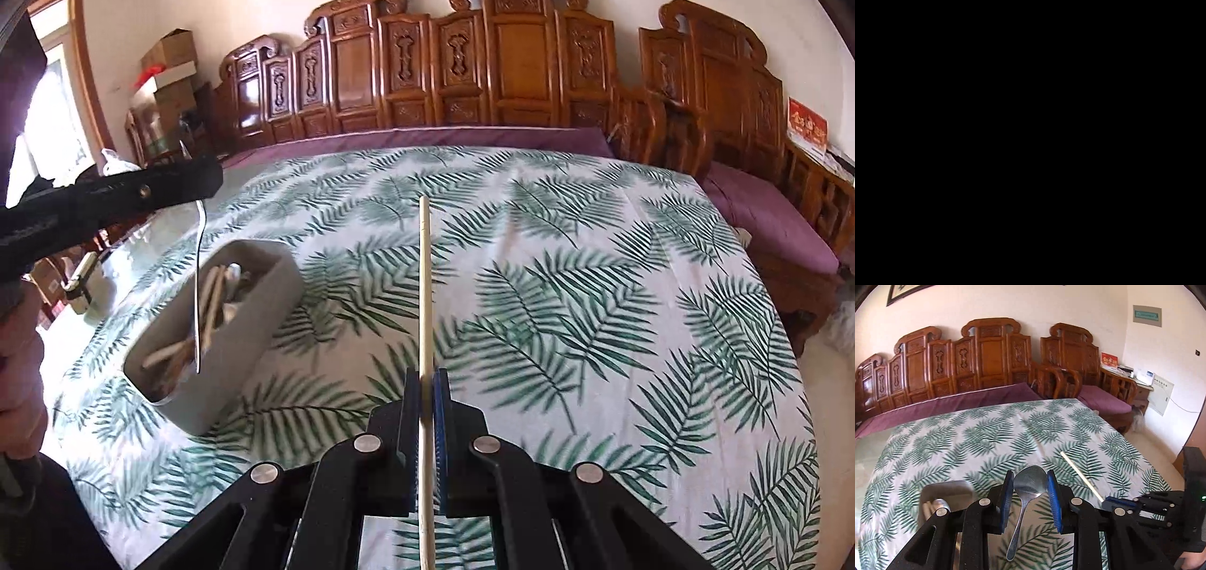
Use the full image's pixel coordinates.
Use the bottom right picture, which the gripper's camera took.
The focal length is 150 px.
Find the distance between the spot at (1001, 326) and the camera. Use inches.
Roughly 40.3 inches
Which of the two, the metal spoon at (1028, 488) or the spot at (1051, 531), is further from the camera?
The spot at (1051, 531)
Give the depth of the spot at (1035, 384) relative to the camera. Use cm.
Roughly 114.5 centimetres
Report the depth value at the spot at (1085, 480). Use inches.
Roughly 12.7 inches
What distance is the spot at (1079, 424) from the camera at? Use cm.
Roughly 54.3 centimetres
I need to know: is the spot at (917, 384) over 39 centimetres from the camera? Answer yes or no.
Yes
